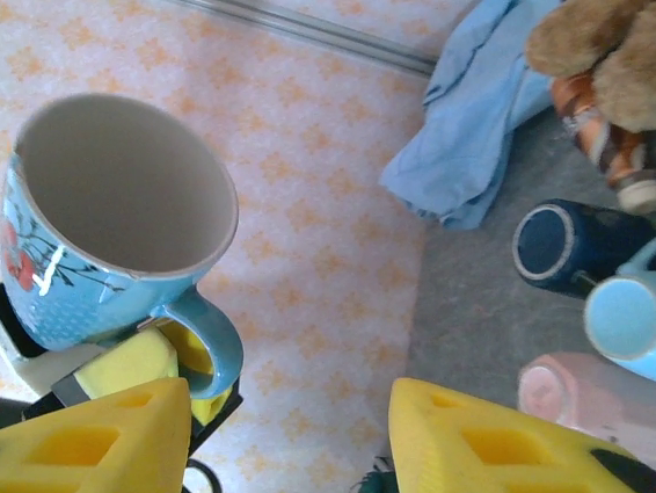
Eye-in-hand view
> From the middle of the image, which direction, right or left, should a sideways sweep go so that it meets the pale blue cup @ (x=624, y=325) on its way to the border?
right
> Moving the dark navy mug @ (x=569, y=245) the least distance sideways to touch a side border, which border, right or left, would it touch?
right
